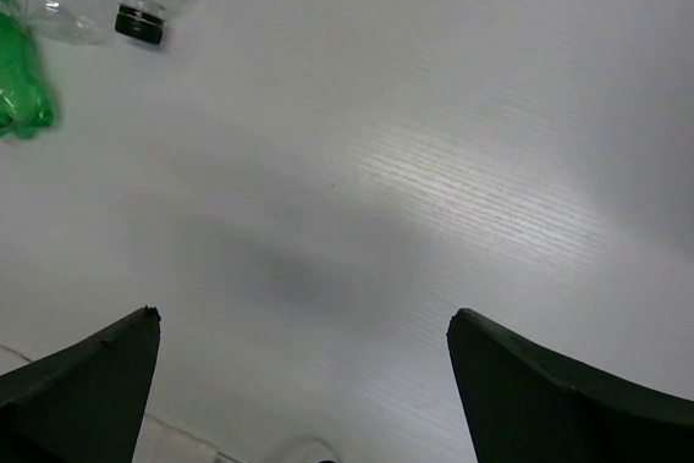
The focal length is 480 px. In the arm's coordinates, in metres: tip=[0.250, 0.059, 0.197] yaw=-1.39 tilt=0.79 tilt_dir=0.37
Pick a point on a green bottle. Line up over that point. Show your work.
Green bottle: at (3, 95)
Where the gripper would land: (357, 253)
Offset right in the image ≈ -0.249 m
Offset up in the image ≈ 0.116 m
Image right, in the arm's axes = (cos(yaw), sin(yaw)) = (cos(-1.39), sin(-1.39)) = (0.180, -0.984)
Image up, in the arm's axes = (-sin(yaw), cos(yaw)) = (0.984, 0.180)
Move = offset right × image right + offset up × image up = -0.249 × (0.180, -0.984) + 0.116 × (0.984, 0.180) = (0.069, 0.266) m
New position = tip + move = (0.250, 0.059) + (0.069, 0.266) = (0.319, 0.325) m
Distance to move = √(0.069² + 0.266²) = 0.275 m
Lined up already (within 0.02 m)? 0.275 ≥ 0.02, so no
